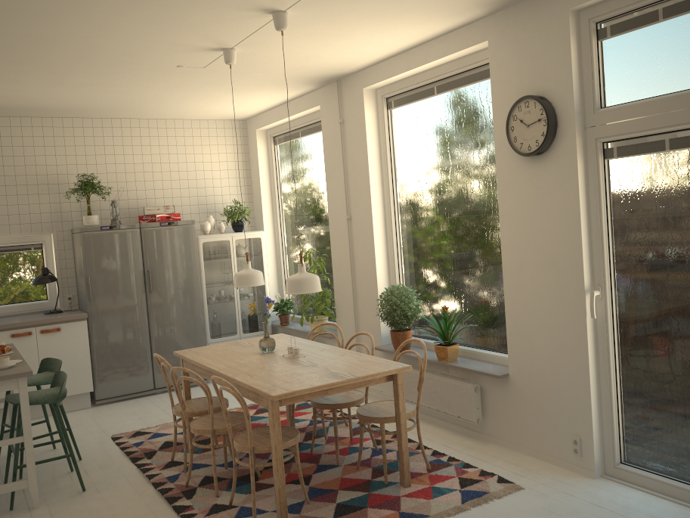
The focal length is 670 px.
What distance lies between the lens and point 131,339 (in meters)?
6.78

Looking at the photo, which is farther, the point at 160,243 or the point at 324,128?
the point at 160,243

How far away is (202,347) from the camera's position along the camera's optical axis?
16.8 feet

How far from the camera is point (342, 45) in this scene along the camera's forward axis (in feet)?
15.9

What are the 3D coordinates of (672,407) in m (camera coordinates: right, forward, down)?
(1.78, 3.60, 0.81)

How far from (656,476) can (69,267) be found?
5.72 m

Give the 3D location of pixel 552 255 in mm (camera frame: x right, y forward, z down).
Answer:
(1270, 4080, -19)

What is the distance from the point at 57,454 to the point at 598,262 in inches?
167

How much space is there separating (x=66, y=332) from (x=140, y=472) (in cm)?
225

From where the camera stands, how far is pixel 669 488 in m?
3.63

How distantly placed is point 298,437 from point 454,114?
2620 millimetres

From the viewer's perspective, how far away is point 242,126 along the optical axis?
7.89 metres

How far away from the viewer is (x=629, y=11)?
3587 millimetres

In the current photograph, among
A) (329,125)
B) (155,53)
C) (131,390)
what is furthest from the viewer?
(131,390)

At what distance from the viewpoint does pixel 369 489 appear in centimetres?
406

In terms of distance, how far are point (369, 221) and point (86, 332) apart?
2.98 metres

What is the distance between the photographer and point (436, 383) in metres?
5.05

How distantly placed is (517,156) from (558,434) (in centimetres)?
177

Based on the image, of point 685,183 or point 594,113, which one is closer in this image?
point 685,183

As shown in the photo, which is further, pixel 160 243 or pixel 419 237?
pixel 160 243

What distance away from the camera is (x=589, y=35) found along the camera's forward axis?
149 inches

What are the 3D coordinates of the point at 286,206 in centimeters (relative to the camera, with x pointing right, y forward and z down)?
(-67, 763, -60)

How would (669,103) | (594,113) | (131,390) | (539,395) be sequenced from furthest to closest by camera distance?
(131,390) → (539,395) → (594,113) → (669,103)
